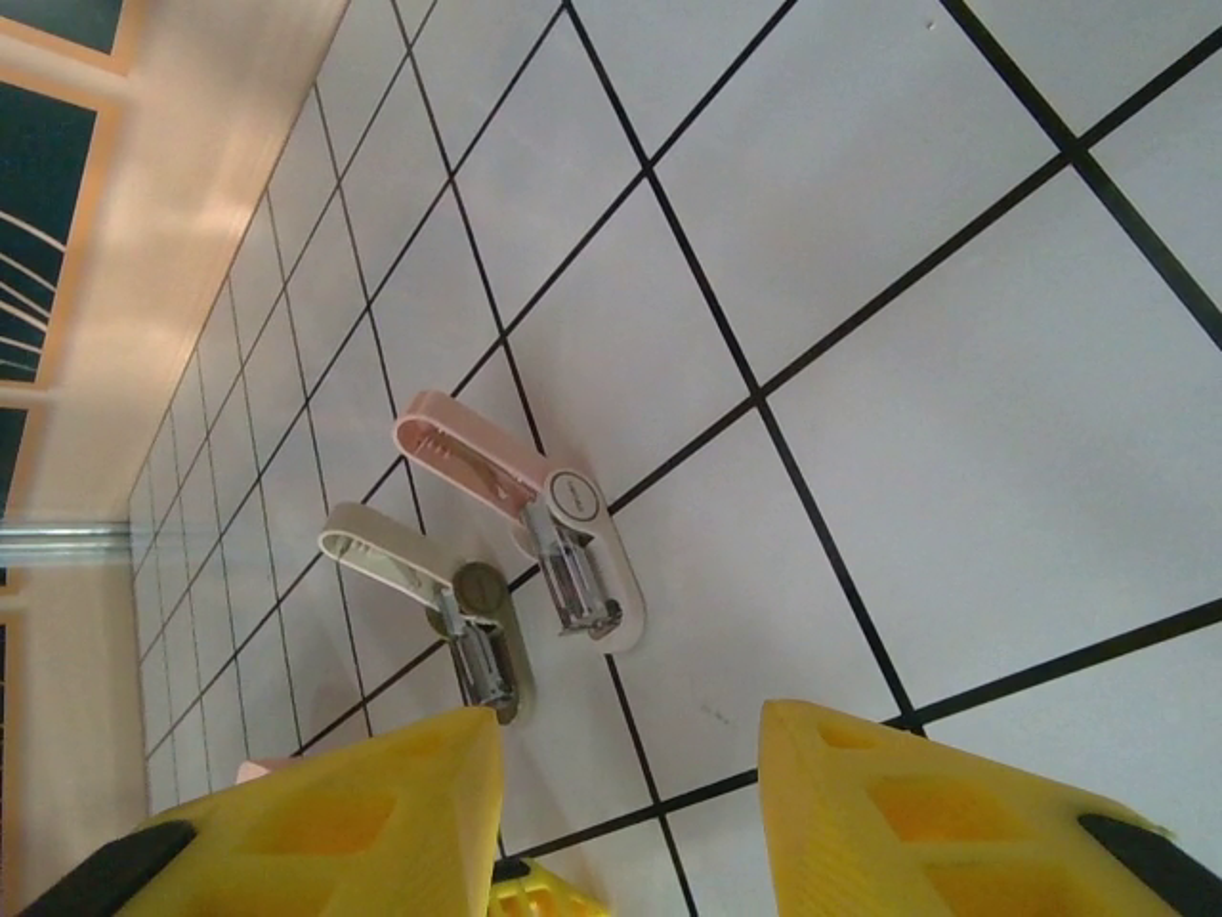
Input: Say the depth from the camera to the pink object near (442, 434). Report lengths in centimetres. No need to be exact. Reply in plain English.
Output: Roughly 26 cm.
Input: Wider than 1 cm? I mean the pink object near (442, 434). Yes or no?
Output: yes
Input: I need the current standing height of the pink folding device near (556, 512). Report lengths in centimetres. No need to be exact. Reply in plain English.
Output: It's 6 cm tall.
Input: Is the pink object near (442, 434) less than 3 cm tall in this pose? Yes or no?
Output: no
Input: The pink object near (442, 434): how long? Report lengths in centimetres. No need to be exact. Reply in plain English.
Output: 5 cm or so.
